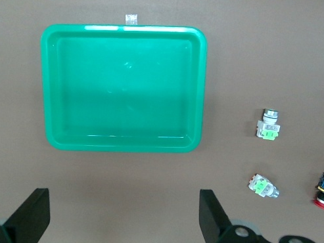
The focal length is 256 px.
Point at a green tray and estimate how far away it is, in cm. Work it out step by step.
Position in the image: (50, 89)
Opposite edges: (42, 87), (203, 89)
Size in the image = sqrt((203 - 42)^2 + (89 - 87)^2) = 161 px
Actual size: about 33.1 cm
Distance = focal length * actual size / size in the image = 256 * 33.1 / 161 = 52.6 cm
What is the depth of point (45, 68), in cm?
51.5
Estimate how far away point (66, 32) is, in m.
0.508
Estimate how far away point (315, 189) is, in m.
0.602
